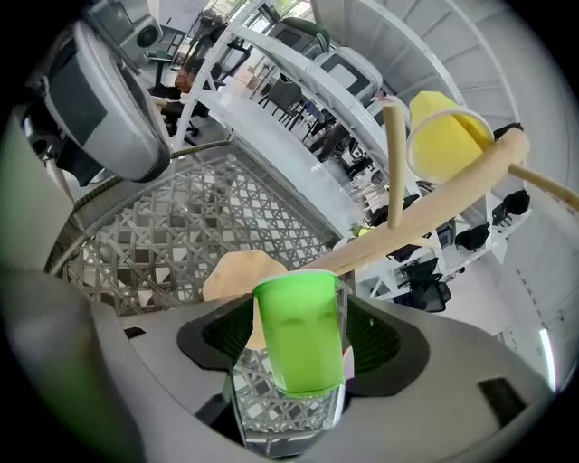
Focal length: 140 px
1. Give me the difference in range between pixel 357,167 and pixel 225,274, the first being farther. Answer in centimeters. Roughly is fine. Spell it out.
four hundred twenty-six centimetres
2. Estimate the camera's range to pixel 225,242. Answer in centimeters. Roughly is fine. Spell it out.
twenty-three centimetres
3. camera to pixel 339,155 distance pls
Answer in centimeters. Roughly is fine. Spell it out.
four hundred seventy-four centimetres
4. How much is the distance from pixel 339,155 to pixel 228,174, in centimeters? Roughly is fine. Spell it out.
five hundred fifty centimetres
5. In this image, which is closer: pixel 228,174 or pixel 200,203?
pixel 200,203
